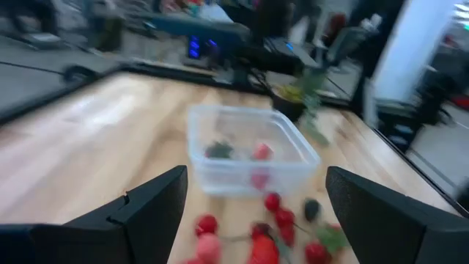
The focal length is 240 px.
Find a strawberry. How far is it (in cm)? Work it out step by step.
Position in the image: (272, 198)
Edge pixels: (272, 193), (272, 212)
Apparent size = 212 - 193 = 19 px
Physical size ≈ 2.4 cm
Depth = focal length × physical size / apparent size = 240 × 2.4 / 19 = 30.3 cm
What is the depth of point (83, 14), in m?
3.341
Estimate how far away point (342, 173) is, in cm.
9.5
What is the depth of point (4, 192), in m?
0.261
